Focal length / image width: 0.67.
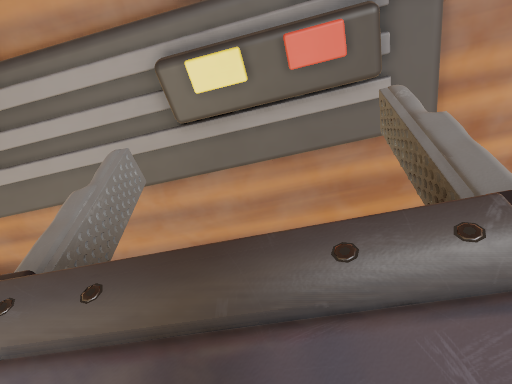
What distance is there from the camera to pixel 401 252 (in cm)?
5.8

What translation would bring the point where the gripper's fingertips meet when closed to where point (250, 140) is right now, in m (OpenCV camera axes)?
(-0.003, -0.022, 0.151)

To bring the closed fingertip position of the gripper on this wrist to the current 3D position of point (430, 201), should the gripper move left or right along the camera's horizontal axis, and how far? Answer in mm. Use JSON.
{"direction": "right", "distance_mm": 54}

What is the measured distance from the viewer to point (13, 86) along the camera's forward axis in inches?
10.74

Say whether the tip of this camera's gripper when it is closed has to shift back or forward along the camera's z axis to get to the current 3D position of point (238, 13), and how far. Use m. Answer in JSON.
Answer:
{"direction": "forward", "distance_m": 0.090}

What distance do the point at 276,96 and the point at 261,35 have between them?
0.043m

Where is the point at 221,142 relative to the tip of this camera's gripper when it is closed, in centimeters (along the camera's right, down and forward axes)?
(-2.9, -2.0, 15.2)

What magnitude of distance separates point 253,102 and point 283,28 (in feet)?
0.180

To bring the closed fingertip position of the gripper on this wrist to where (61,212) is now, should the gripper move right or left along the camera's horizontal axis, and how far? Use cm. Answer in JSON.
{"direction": "left", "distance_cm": 6.8}

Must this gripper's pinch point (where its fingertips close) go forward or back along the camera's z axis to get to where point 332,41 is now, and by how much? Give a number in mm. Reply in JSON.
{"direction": "forward", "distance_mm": 74}

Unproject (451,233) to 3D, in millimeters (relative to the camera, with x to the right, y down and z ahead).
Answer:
(33, 7, 59)

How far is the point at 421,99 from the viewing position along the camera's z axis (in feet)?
0.923

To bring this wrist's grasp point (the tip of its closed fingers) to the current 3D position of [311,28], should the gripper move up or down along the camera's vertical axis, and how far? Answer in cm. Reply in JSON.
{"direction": "up", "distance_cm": 8.3}

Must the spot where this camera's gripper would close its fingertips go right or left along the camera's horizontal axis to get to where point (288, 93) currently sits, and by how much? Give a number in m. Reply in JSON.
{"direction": "right", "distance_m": 0.026}

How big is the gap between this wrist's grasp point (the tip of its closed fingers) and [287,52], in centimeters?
10.9

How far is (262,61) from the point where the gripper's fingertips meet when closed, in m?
0.111

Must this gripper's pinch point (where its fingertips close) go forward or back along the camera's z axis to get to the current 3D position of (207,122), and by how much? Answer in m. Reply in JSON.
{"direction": "forward", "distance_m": 0.135}

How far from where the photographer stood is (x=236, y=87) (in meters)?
0.253

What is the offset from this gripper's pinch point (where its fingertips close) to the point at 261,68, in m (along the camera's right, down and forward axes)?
(0.006, -0.064, 0.090)

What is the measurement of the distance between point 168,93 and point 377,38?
0.152 meters
